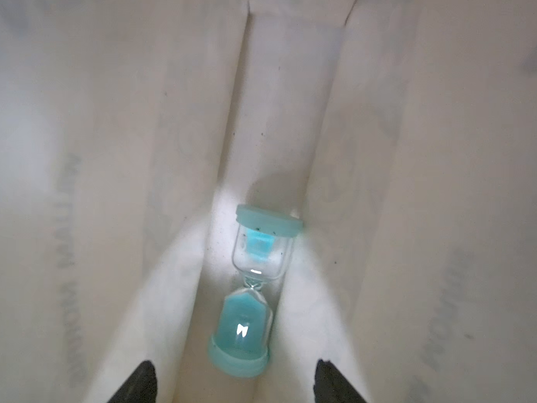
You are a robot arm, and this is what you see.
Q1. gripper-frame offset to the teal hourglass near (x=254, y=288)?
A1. 0.6 centimetres to the right / 3.8 centimetres down / 9.0 centimetres forward.

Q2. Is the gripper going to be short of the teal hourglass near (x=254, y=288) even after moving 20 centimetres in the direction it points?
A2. No.

